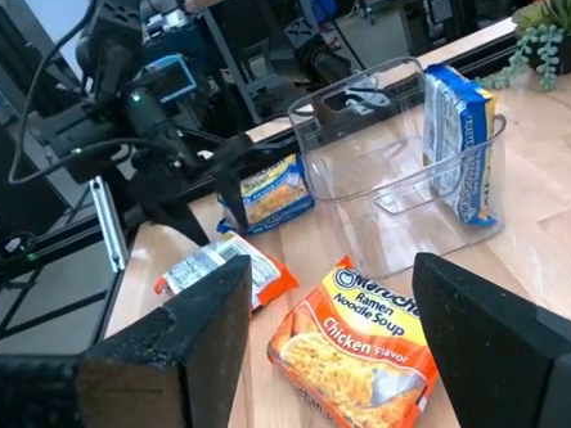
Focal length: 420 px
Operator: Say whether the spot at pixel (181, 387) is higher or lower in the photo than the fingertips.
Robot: lower
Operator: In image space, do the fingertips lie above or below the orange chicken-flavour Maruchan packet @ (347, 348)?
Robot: above
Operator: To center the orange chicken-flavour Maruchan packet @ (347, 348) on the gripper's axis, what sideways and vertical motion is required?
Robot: 30 mm to the right, then 153 mm down
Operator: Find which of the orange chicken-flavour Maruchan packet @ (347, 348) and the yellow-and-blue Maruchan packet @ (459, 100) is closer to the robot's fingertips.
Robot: the orange chicken-flavour Maruchan packet
